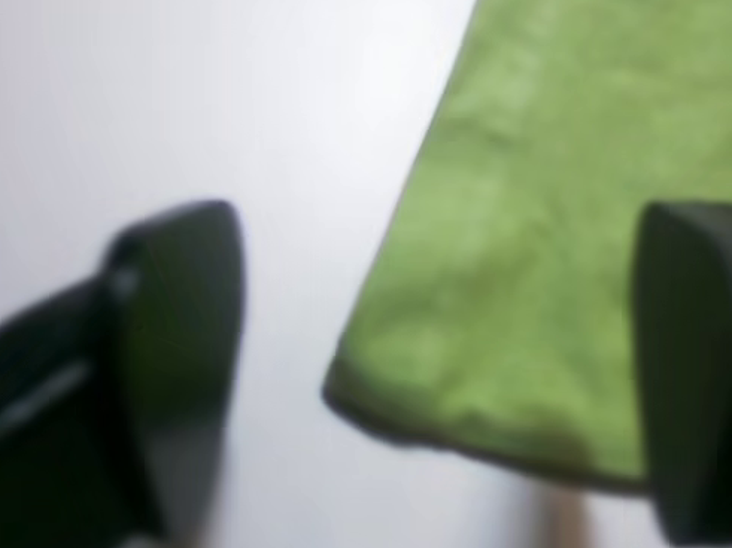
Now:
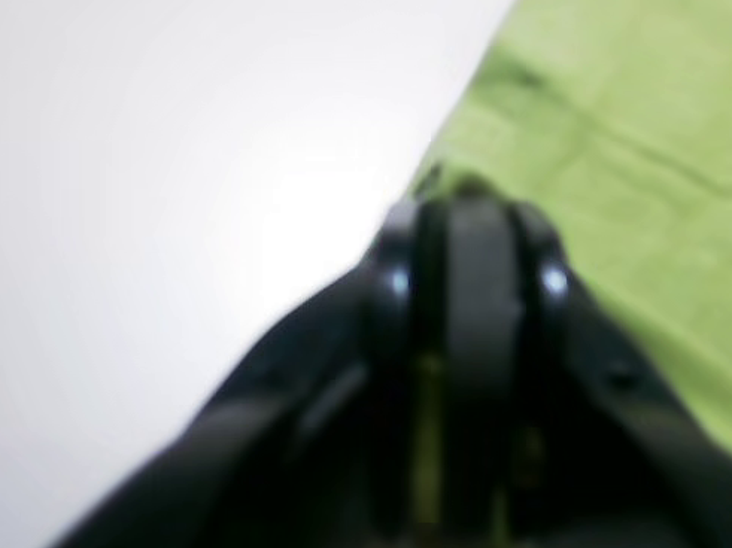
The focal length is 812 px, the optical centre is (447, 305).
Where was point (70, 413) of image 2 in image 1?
out of view
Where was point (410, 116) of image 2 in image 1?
out of view
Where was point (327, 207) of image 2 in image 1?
out of view
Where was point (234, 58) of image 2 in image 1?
out of view
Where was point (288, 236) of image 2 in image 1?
out of view
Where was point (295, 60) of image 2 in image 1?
out of view
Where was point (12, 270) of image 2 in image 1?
out of view
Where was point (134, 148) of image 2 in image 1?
out of view
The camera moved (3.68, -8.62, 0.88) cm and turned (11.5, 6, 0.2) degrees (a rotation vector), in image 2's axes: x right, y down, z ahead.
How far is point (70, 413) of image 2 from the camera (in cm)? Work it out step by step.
Match in image 1: out of view, so can't triangulate
Depth ≈ 18.2 cm
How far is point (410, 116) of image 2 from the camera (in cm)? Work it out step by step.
Match in image 1: out of view, so can't triangulate
Depth ≈ 23.2 cm
